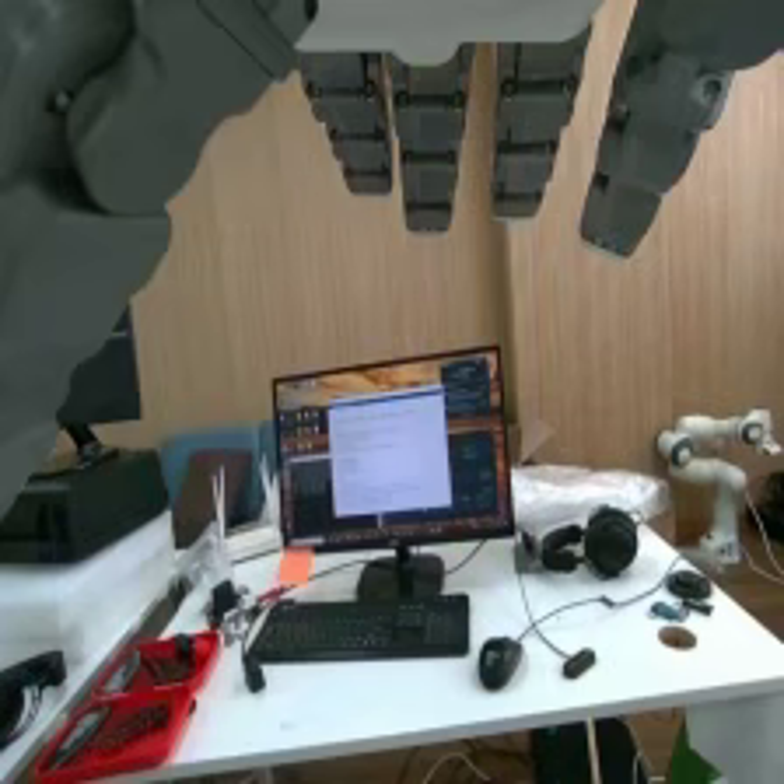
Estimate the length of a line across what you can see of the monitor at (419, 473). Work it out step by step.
Physical span ≈ 52.3 cm
Endpoints: (282, 484), (508, 467)
Span in pixels = sqrt((508 - 282)^2 + (484 - 467)^2) = 227 px
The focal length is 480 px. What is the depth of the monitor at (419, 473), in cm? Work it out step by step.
Distance from the camera = focal length * physical span / span in pixels = 480 * 52.3 / 227 = 110.6 cm
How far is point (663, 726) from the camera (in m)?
1.633
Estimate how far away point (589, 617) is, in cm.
91.0
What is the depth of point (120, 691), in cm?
87.9
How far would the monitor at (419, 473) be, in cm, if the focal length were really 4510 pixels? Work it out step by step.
Distance from the camera = focal length * physical span / span in pixels = 4510 * 52.3 / 227 = 1039.1 cm
